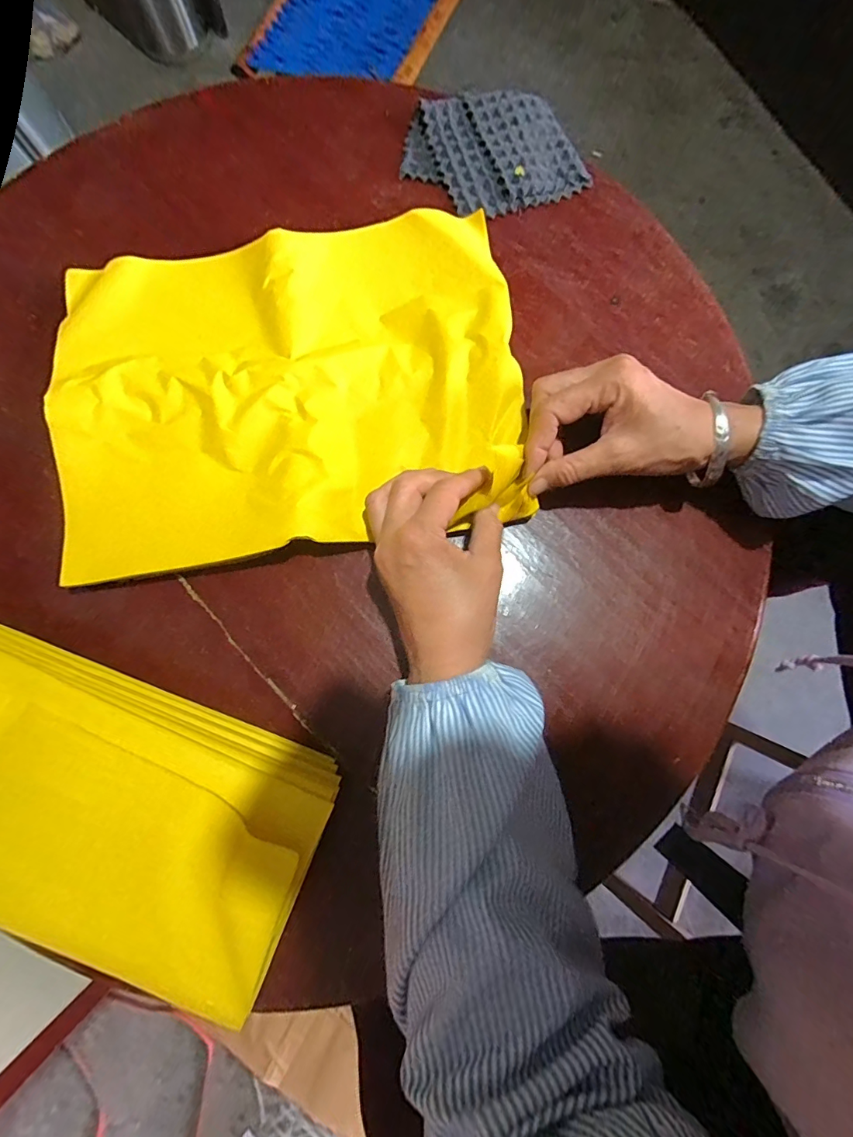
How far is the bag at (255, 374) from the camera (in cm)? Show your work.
Edge pixels: (48, 434), (516, 361)
Physical span ~ 35.9 cm
Apparent span = sqrt((516 - 48)**2 + (434 - 361)**2) = 474 px
Focal length ~ 440 px
Distance = focal length * physical span / apparent span = 440 * 35.9 / 474 = 33.3 cm
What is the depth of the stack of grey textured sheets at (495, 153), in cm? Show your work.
Edge pixels: (399, 175), (582, 160)
Physical span ~ 16.2 cm
Apparent span = sqrt((582 - 399)**2 + (175 - 160)**2) = 184 px
Distance = focal length * physical span / apparent span = 440 * 16.2 / 184 = 38.7 cm
